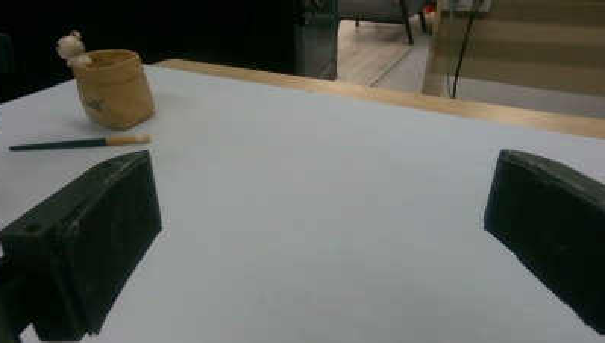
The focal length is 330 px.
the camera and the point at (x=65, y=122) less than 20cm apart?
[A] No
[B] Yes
[A]
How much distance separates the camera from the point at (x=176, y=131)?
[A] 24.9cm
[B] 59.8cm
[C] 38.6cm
[C]
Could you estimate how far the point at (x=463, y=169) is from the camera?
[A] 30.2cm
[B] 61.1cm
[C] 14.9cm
[A]
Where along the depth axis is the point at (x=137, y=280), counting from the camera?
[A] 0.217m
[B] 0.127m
[A]
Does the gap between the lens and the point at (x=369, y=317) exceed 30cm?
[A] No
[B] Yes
[A]
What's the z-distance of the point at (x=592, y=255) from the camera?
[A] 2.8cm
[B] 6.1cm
[B]
